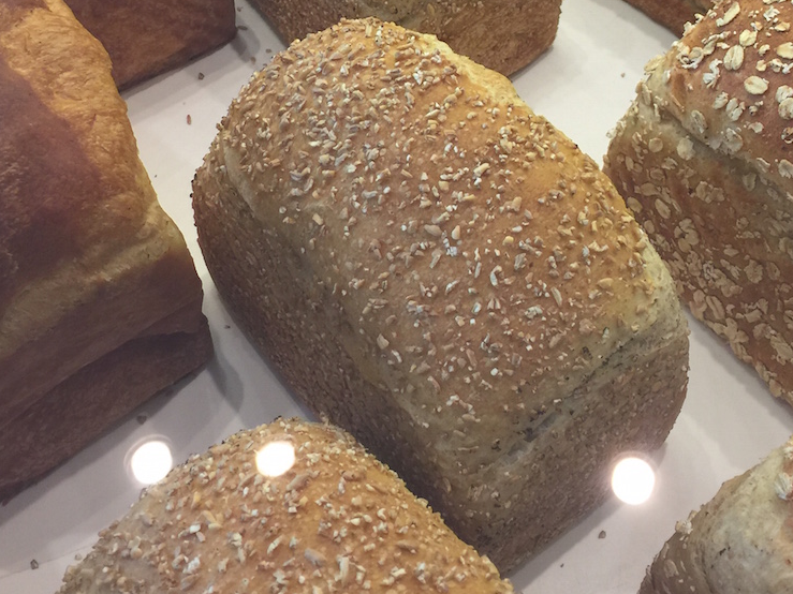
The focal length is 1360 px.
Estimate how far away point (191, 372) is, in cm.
56.5
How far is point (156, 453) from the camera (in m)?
0.547
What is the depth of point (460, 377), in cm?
45.1
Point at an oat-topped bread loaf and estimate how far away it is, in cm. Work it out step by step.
Position in the image: (440, 280)
Edge pixels: (263, 70), (605, 493)
Span in pixels = √((605 − 263)² + (493 − 70)²) = 544 px
Actual span ≈ 19.0 cm
Distance = focal length × actual span / span in pixels = 1360 × 19.0 / 544 = 47.5 cm
